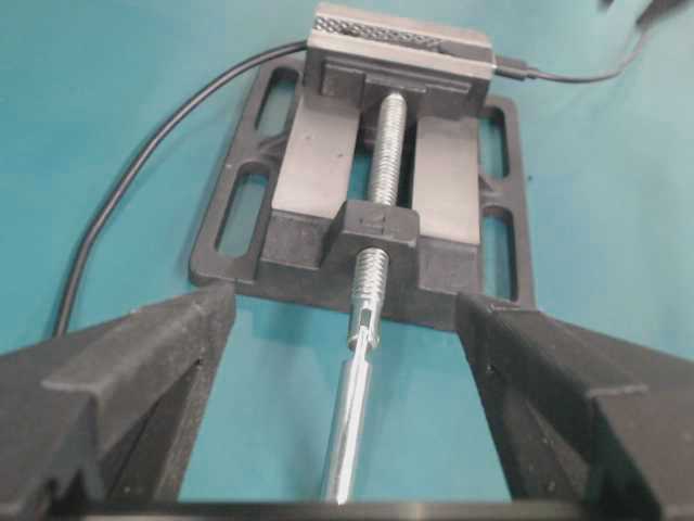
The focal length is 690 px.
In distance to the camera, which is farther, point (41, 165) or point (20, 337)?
point (41, 165)

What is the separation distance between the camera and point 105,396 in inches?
3.62

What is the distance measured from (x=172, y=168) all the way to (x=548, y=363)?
294mm

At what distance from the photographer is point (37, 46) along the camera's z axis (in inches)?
16.64

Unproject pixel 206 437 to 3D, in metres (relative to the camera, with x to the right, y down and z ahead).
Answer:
(-0.051, 0.072, 0.274)

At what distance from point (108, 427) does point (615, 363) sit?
0.075 m

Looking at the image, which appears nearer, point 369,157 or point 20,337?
point 20,337

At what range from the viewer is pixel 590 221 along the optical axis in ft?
1.295

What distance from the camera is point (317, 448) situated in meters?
0.279

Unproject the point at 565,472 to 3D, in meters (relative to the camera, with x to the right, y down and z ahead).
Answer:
(0.042, 0.039, 0.125)

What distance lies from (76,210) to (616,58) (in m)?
0.407

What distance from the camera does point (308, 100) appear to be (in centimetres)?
38.3

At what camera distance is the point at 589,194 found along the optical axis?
1.346ft

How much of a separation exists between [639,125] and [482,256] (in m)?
0.204

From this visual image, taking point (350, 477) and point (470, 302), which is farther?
point (350, 477)

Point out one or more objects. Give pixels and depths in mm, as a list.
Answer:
- screw handle [352,424]: 252 mm
- plug [515,71]: 393 mm

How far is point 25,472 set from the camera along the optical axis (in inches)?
3.42

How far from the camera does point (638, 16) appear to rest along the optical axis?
0.563m
